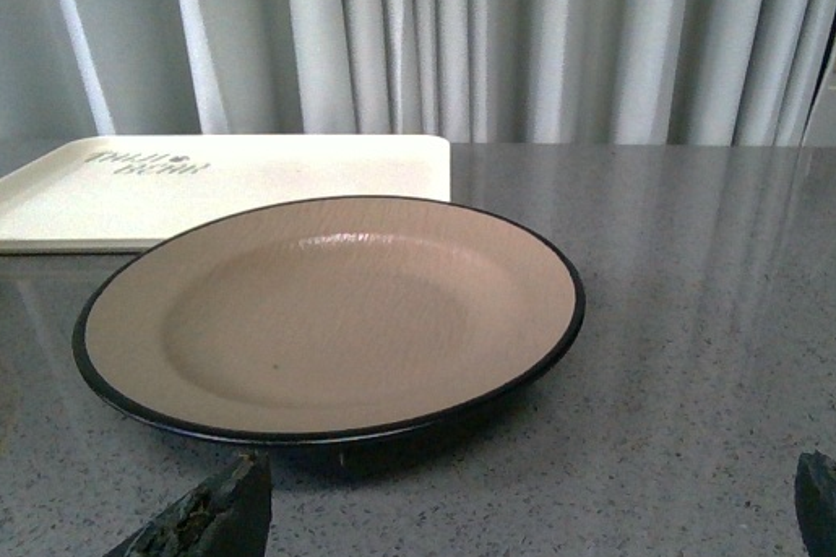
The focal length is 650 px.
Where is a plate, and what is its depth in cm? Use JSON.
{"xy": [344, 319], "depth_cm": 33.4}
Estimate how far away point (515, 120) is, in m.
0.721
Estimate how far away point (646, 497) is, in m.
0.252
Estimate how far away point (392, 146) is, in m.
0.665
